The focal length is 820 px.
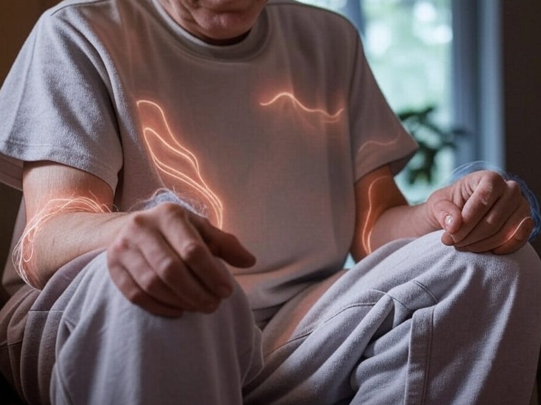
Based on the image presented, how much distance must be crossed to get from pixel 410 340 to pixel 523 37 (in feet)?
4.79

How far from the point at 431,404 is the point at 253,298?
34 cm

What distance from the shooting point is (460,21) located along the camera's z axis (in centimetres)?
249

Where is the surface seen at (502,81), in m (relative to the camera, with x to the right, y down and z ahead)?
(0.61, -0.32, 2.16)

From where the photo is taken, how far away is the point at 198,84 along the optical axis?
119 cm

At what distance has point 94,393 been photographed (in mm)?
721

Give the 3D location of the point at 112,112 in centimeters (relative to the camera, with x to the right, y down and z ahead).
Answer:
(-21, -12, 110)

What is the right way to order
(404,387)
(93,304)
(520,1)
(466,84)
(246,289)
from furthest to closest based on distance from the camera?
(466,84) → (520,1) → (246,289) → (404,387) → (93,304)

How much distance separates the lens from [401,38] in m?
2.57

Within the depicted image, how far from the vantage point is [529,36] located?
213 cm

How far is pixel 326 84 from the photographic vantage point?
4.35 feet

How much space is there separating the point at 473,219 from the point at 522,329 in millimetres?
135

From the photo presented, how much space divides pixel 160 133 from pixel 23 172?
0.19 metres

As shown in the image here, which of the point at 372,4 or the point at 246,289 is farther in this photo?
the point at 372,4

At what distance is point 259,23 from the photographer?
4.23ft

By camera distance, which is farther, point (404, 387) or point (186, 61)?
point (186, 61)

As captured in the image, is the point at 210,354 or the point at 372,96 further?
the point at 372,96

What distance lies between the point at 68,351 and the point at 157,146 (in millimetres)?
465

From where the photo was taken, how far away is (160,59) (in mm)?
1172

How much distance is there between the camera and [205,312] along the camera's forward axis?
0.70m

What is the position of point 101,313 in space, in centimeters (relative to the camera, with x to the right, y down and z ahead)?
(-15, 10, 71)

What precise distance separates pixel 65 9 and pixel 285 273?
1.58 feet

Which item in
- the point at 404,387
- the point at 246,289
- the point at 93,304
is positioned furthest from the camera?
the point at 246,289
